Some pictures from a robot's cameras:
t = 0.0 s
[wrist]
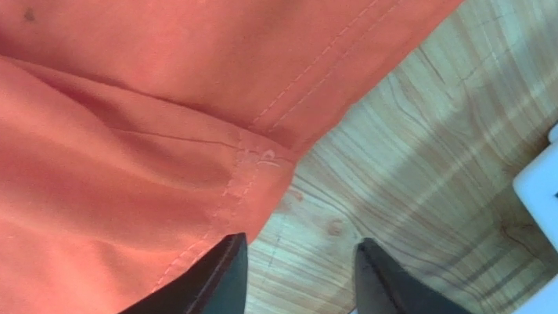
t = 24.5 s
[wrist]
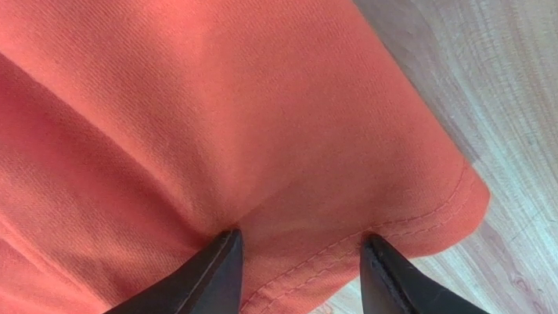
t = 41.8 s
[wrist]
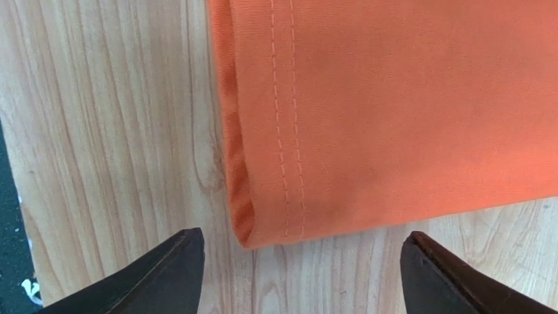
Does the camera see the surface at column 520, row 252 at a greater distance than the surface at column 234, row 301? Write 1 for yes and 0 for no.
1

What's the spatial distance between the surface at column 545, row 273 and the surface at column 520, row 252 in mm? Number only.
23

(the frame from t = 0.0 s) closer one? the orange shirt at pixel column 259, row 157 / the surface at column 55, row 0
surface at column 55, row 0

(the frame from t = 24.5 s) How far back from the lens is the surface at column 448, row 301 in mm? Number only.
89

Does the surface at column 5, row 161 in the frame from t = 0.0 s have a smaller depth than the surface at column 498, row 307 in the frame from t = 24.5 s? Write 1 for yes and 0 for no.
1

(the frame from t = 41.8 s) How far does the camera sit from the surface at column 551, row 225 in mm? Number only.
215

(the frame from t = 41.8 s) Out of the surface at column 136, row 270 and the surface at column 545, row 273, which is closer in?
surface at column 136, row 270

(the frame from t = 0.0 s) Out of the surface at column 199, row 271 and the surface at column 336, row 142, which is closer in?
surface at column 199, row 271

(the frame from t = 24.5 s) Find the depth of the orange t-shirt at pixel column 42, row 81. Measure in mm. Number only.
117

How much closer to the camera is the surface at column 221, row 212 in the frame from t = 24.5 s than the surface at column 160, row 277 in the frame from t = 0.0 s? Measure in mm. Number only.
27

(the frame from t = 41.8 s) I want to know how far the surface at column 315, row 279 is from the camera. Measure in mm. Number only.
187

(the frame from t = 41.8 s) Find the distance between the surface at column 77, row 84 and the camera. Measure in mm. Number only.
142

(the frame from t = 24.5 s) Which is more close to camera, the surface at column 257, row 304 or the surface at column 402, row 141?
surface at column 402, row 141

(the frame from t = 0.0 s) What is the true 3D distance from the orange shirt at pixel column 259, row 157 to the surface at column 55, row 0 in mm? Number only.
73

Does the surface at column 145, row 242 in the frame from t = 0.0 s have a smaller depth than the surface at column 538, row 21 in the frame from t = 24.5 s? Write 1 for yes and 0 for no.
0

